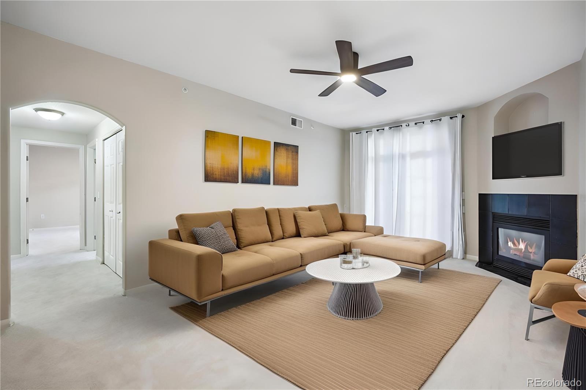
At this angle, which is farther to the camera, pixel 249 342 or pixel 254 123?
pixel 254 123

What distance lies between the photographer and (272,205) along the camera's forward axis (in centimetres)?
491

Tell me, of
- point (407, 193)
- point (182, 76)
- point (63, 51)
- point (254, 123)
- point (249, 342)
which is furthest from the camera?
point (407, 193)

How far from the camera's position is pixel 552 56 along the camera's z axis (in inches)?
121

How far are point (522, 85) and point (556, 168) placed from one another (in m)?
1.28

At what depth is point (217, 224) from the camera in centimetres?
339

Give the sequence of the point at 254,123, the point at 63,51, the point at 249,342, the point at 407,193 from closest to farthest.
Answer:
the point at 249,342 → the point at 63,51 → the point at 254,123 → the point at 407,193

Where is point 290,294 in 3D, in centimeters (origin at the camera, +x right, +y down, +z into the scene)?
(-3, 114, 318)

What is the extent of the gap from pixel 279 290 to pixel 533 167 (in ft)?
12.5

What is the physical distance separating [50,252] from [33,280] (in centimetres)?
214

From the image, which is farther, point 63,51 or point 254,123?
point 254,123

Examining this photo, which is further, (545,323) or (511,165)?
(511,165)

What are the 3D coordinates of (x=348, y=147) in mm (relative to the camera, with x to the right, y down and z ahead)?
(1334, -1148, 6711)

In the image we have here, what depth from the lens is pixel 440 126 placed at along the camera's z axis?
5.20 metres

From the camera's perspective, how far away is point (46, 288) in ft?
11.0

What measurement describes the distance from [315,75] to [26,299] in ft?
13.7

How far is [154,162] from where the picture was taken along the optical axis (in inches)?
133

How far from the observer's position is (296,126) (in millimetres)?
5293

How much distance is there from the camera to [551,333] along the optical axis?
90.1 inches

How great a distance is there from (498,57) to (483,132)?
1.94 metres

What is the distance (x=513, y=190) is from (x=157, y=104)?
512 centimetres

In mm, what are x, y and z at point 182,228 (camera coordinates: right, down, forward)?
(-1260, 386, 3164)

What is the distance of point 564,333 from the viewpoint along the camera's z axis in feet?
7.50
